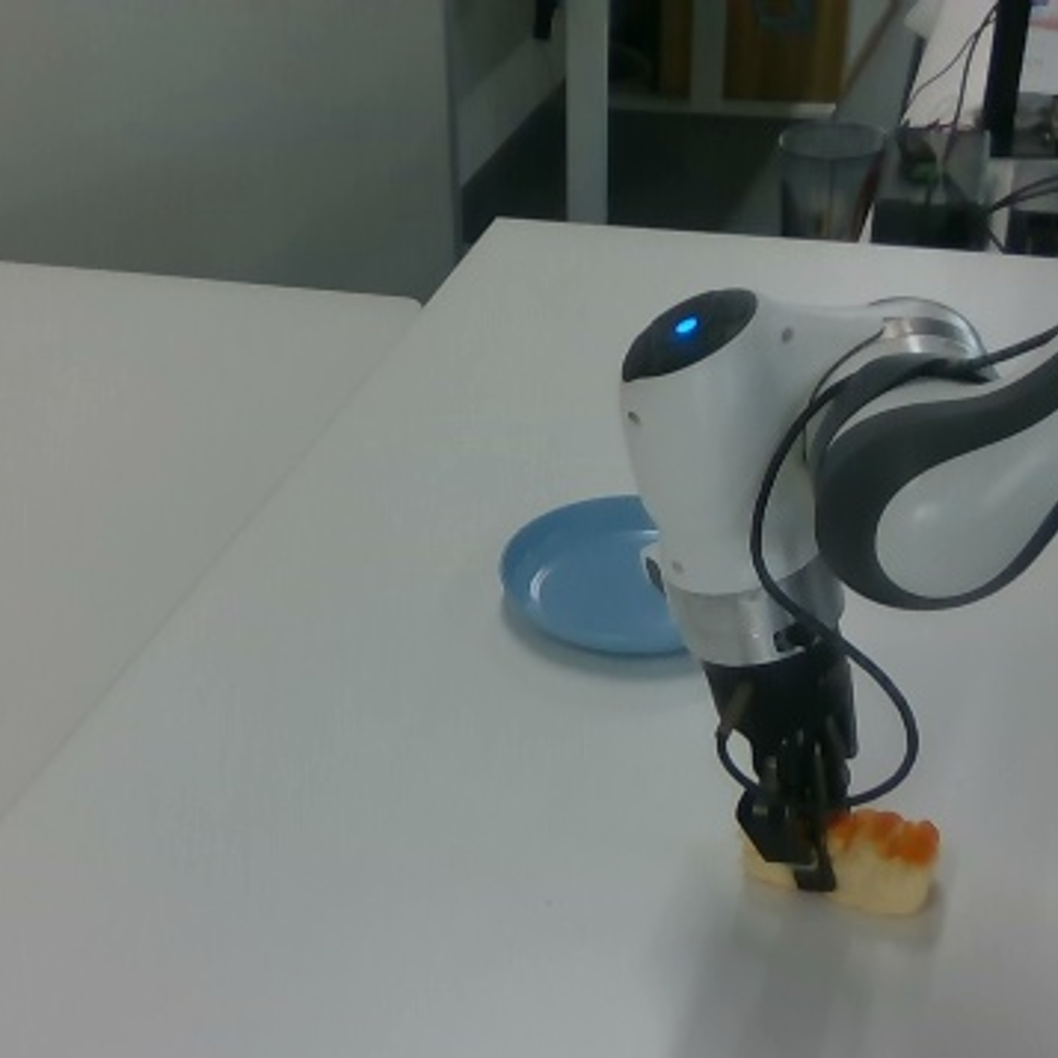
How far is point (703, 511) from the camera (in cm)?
87.5
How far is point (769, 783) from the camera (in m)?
0.973
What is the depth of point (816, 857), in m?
1.024
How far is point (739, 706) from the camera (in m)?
0.960
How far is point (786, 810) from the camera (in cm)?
96.6
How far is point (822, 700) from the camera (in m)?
0.952
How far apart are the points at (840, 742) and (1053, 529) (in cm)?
25.2
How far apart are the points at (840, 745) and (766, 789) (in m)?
0.076
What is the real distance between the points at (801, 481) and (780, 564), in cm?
4.2
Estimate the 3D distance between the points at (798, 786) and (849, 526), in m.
0.229
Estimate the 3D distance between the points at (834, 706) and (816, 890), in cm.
12.8
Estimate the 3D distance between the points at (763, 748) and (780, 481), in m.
0.165
